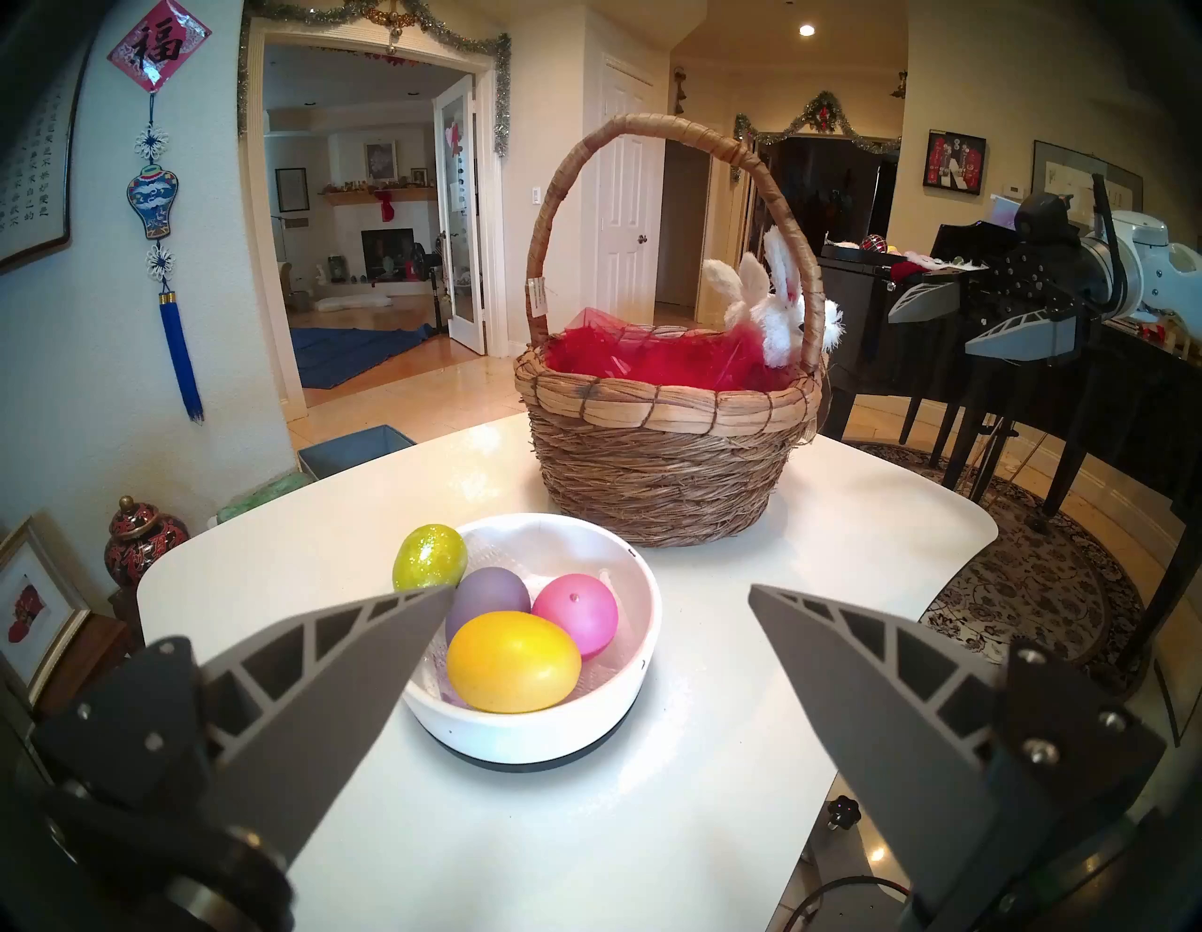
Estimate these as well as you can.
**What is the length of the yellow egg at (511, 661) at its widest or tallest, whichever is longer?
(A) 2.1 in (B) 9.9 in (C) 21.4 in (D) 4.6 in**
(A) 2.1 in

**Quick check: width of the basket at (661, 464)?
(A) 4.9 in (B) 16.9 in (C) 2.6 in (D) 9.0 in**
(D) 9.0 in

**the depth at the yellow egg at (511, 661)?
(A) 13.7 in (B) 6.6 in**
(B) 6.6 in

